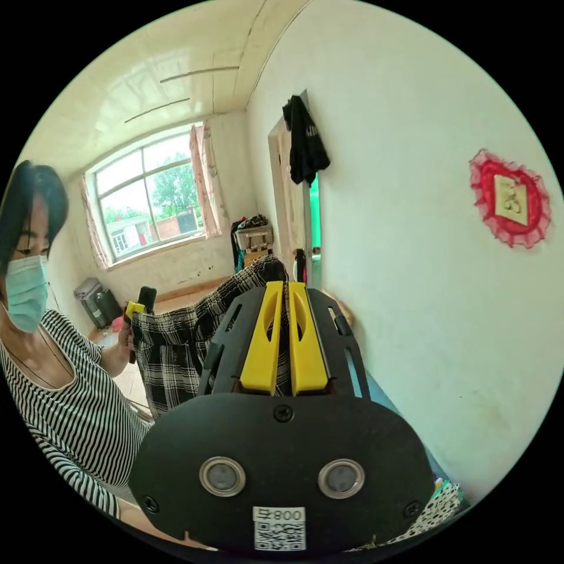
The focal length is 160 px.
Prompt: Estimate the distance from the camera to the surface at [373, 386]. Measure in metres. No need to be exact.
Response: 0.8 metres or so.

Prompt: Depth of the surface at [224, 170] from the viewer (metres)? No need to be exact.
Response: That's 2.1 metres.

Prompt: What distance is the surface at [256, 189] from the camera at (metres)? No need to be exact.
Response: The camera is 2.3 metres from the surface at [256, 189].

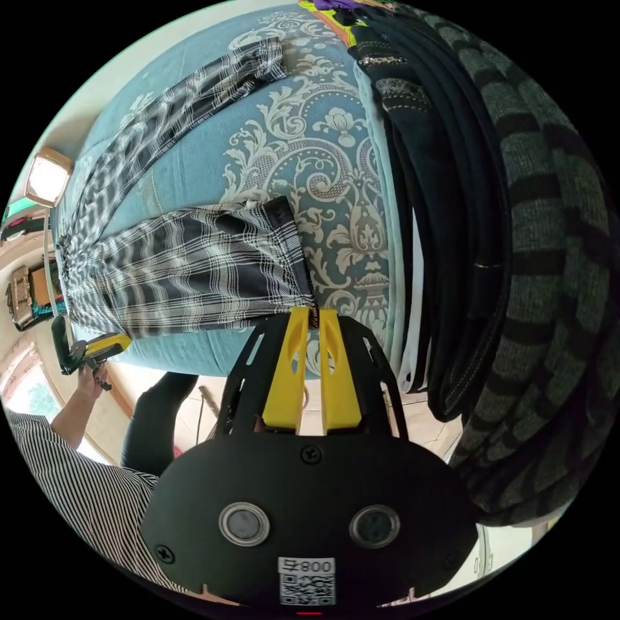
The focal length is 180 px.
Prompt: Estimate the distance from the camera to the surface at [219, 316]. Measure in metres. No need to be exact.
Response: 0.2 metres or so.

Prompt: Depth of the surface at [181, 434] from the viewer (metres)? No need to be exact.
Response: That's 1.6 metres.

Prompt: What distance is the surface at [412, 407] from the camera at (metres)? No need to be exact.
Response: The camera is 1.0 metres from the surface at [412, 407].

